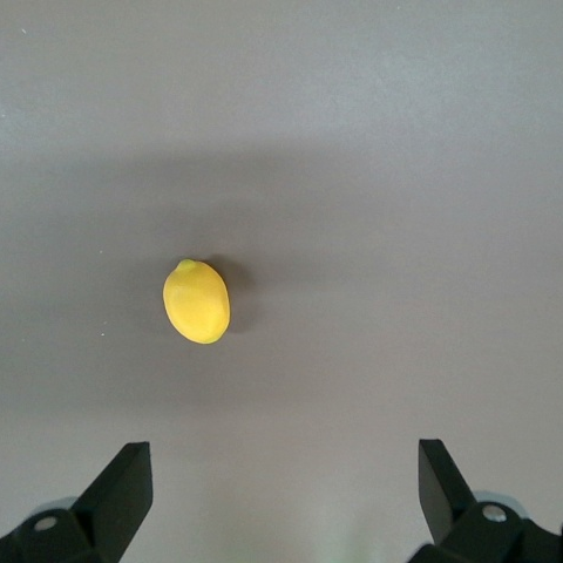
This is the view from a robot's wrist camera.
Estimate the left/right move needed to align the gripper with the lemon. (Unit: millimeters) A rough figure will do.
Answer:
104 millimeters to the left
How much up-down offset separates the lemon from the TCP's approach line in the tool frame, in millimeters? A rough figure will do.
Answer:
14 millimeters up
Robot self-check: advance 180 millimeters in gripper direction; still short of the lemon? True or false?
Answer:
True
